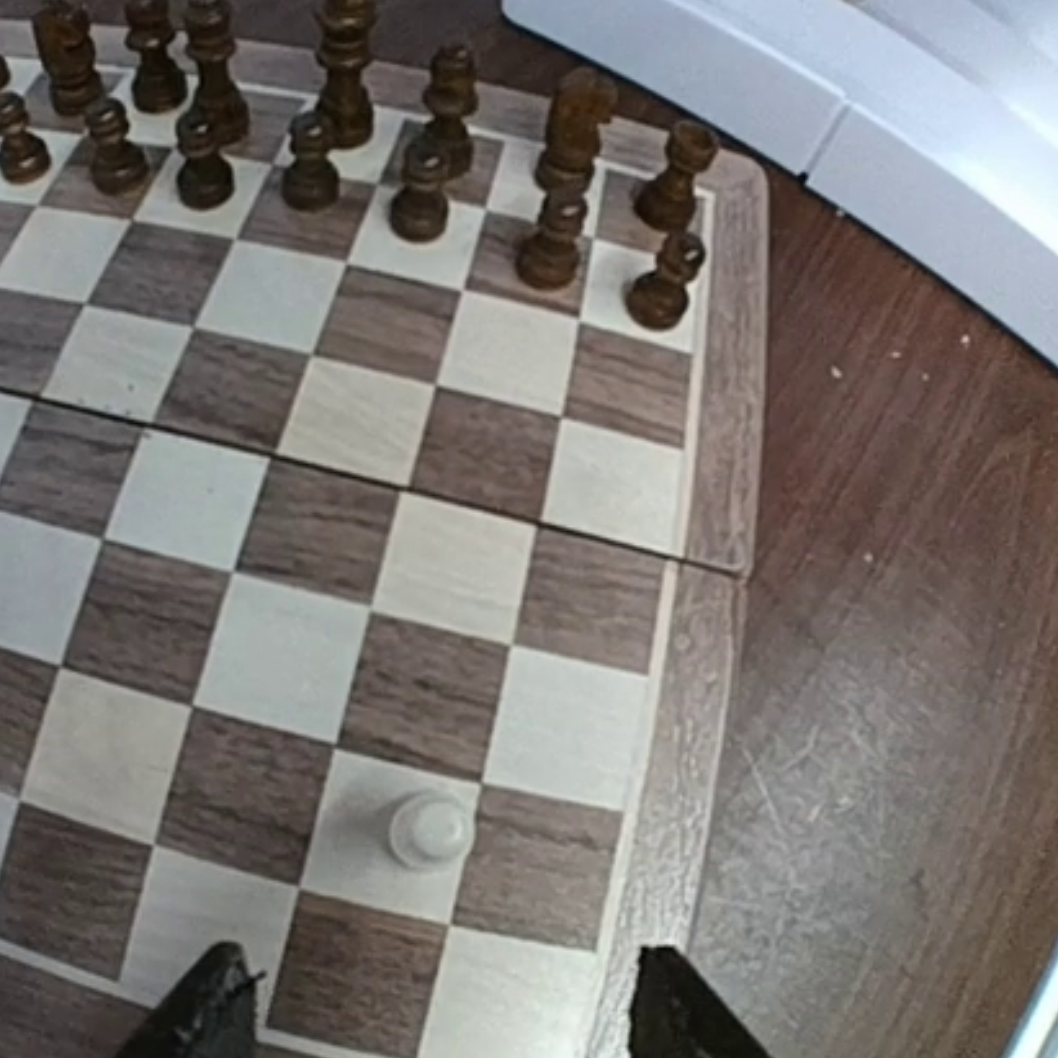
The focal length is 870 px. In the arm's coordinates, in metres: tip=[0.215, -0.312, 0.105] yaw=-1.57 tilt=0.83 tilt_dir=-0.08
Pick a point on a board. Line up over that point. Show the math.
Board: pixel (122, 541)
Spot straight below the gripper: (415, 947)
Offset right in the image ≈ -0.065 m
Offset up in the image ≈ 0.082 m
Image right, in the arm's axes = (cos(yaw), sin(yaw)) = (cos(-1.57), sin(-1.57)) = (0.001, -1.000)
Image up, in the arm's axes = (-sin(yaw), cos(yaw)) = (1.000, 0.001)
Move = offset right × image right + offset up × image up = -0.065 × (0.001, -1.000) + 0.082 × (1.000, 0.001) = (0.082, 0.065) m
Target = tip + move = (0.215, -0.312) + (0.082, 0.065) = (0.297, -0.247) m
Length of the move = √(0.082² + 0.065²) = 0.105 m
Lined up already (within 0.02 m)? 0.105 ≥ 0.02, so no
